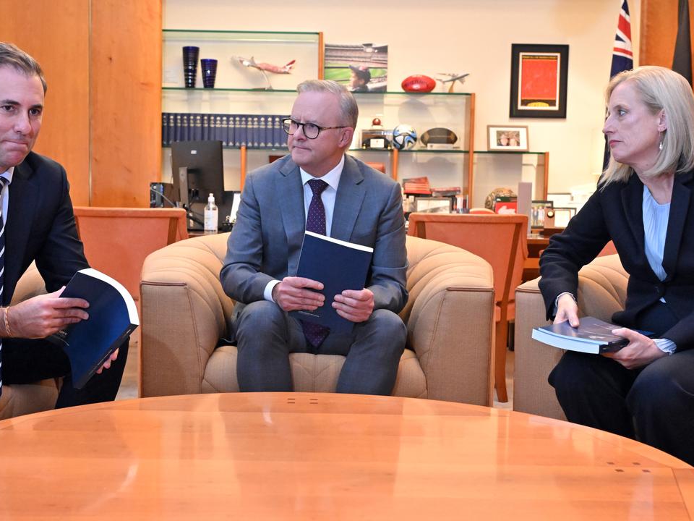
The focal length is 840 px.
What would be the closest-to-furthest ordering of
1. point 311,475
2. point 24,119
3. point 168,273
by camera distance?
point 311,475 → point 24,119 → point 168,273

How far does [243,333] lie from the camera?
2416 millimetres

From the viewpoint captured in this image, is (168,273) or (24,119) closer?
(24,119)

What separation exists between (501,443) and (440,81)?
4.98 meters

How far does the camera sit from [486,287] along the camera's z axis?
2551 millimetres

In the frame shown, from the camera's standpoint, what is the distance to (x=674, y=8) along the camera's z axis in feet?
19.2

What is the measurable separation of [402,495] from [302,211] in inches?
58.1

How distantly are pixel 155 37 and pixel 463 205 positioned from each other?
8.21 feet

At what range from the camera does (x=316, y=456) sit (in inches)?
60.0

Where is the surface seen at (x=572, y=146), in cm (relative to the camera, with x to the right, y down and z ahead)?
(170, -86, 639)

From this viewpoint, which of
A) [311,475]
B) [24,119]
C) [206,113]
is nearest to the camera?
[311,475]

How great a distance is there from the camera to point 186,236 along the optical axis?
387 cm

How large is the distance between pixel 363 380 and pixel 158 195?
3182 mm

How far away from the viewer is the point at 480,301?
254cm

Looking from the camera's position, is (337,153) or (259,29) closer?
(337,153)

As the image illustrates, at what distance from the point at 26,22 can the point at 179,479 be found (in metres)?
4.61

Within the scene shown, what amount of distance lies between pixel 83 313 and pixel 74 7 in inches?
160

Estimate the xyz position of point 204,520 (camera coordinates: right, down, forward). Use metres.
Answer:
(-0.21, 0.38, 1.20)

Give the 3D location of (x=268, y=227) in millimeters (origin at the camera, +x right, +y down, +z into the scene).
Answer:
(-254, -106, 2692)

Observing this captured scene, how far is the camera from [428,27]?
20.8ft

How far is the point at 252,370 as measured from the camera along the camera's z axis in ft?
7.83

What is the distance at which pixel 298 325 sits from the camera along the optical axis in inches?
101
